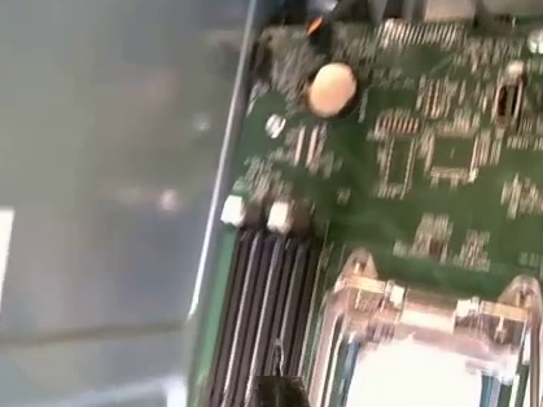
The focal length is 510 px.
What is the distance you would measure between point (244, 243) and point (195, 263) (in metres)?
0.022

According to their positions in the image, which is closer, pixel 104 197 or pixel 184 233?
pixel 104 197

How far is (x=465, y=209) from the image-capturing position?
0.183m

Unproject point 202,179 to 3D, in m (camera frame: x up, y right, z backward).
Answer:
(0.010, -0.028, -0.209)

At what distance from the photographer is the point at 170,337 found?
0.660ft

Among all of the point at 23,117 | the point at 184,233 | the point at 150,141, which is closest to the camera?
the point at 23,117

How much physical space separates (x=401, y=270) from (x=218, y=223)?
0.254 feet

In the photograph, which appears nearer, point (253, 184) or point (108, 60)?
point (108, 60)

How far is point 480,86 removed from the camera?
18.8 centimetres

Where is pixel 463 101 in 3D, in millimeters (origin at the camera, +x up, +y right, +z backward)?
(36, 68, -189)

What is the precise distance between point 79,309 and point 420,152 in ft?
0.430

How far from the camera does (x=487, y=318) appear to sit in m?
0.171

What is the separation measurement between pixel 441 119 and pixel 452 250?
0.048 meters

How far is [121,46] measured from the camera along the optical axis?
160 mm

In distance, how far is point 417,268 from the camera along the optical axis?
18.5cm

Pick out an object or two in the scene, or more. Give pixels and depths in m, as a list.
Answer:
- socket (421, 375): 0.172 m

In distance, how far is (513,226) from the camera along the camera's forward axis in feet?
0.576

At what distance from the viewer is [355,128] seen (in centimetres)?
20.4
